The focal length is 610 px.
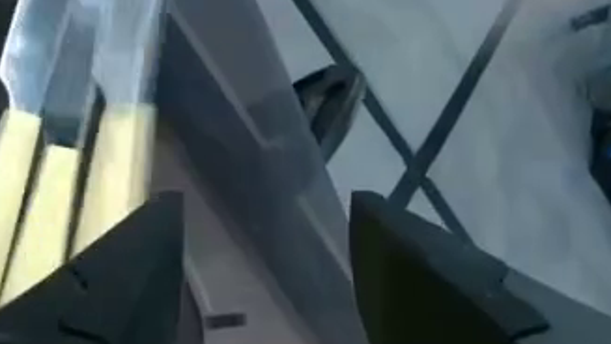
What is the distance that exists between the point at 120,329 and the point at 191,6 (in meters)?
0.15

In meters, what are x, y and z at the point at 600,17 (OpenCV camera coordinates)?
(1.540, -0.826, 3.392)

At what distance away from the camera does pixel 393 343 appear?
0.09 meters

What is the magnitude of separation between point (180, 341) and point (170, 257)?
0.499ft

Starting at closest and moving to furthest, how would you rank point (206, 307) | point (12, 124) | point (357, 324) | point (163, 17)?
point (12, 124) < point (163, 17) < point (357, 324) < point (206, 307)

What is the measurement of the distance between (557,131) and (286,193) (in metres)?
2.85

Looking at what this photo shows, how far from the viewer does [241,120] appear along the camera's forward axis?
213 millimetres

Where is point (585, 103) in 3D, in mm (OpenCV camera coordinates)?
(1364, -349, 3210)

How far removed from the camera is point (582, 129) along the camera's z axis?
3.06m

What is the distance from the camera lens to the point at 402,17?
2.21 meters

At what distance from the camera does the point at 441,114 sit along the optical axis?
2.18 metres

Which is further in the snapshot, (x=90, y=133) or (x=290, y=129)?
(x=290, y=129)

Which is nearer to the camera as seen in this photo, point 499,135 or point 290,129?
point 290,129

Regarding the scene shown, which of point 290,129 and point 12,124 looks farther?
point 290,129

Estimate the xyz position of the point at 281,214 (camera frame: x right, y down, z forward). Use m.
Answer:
(-0.010, 0.014, 0.219)

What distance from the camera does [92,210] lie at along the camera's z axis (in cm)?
17.1

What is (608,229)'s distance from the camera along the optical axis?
9.507ft

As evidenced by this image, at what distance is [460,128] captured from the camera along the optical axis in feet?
7.38

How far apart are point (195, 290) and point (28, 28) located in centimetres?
12.1

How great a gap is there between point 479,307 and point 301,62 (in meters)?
1.69

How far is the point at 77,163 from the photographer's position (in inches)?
6.59

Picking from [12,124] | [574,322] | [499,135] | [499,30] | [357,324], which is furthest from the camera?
[499,30]

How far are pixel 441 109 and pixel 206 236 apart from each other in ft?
6.67
